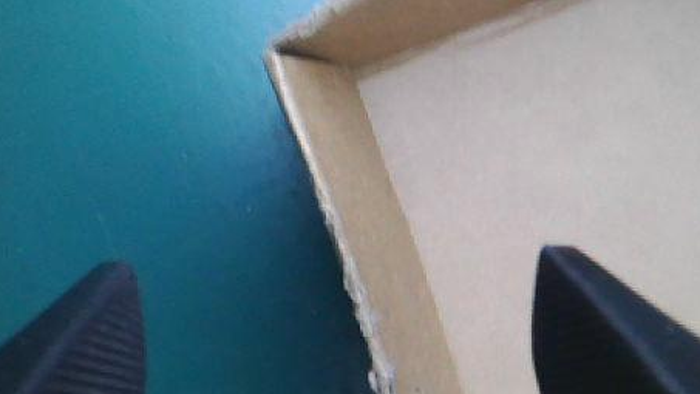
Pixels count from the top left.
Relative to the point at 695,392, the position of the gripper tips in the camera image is higher.
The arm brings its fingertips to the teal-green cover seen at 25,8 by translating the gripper 4.7 in to the left, 0.1 in up and 7.8 in forward.
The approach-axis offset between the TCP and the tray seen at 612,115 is 7.0 in.
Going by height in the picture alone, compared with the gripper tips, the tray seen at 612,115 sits higher.
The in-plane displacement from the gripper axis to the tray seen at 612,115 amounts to 4.4 in to the right and 1.5 in down.
